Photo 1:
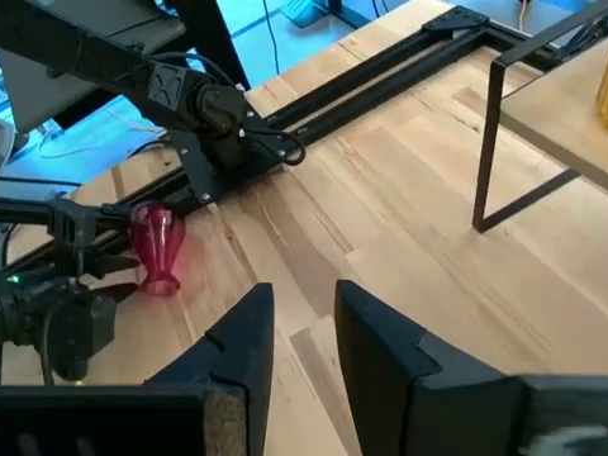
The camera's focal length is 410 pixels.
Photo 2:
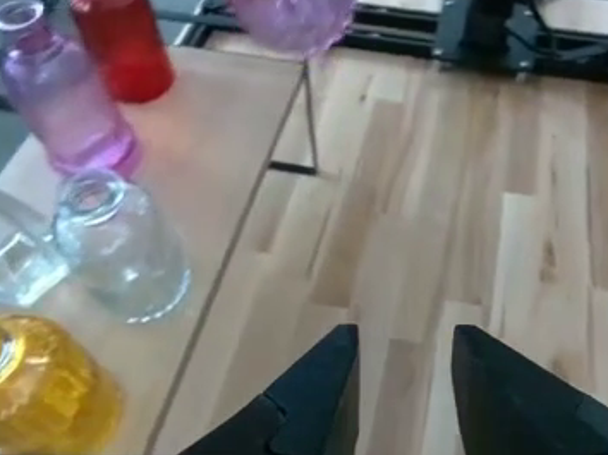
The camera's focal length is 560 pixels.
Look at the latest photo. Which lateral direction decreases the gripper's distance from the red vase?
left

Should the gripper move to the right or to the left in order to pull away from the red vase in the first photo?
right

